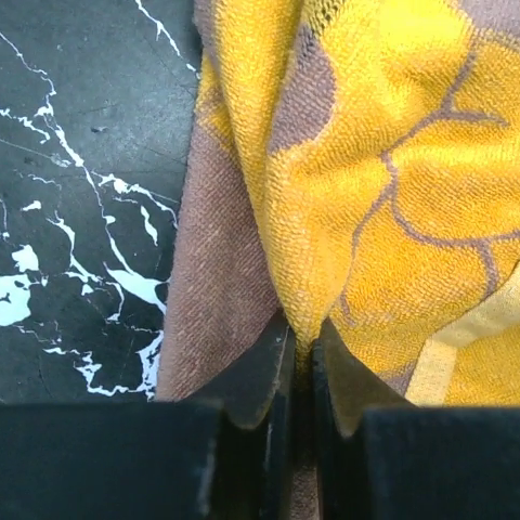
The separation between the fingertips and the towel at 426,203 measures 5.4 centimeters.
